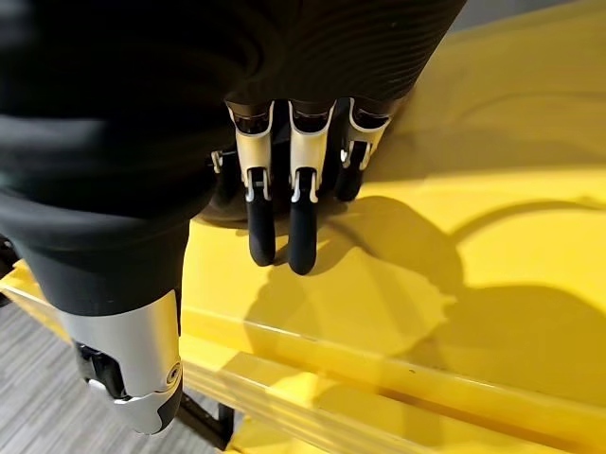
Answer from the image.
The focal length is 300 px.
Input: From this vantage point, how far off is point x=177, y=336 in m? Roughly is fine. Tell me briefly.
Output: It's 0.09 metres away.
Input: How far into the scene is point x=469, y=289, counting from the camera in m? Roughly is fine. Tell me briefly.
Output: Somewhere near 0.12 metres.
Input: How far away does point x=268, y=307 sit from the point where this was shot in m? Roughly is fine. Tell me briefly.
Output: I'd estimate 0.15 metres.
Input: what is distance of point x=315, y=53 to the camera
(Unit: m) Roughly is fine. Tell me briefly.
Output: Looks like 0.07 metres.
Input: At what distance from the camera does point x=562, y=396 appear in m? Roughly is fine. Tell me briefly.
Output: It's 0.09 metres away.
Input: depth of point x=259, y=251
(Unit: m) Roughly is fine. Tell me briefly.
Output: Point x=259, y=251 sits about 0.15 metres away.
Input: What distance separates point x=578, y=404 from the camera in m? Roughly is fine. Tell me briefly.
Output: I'd estimate 0.09 metres.
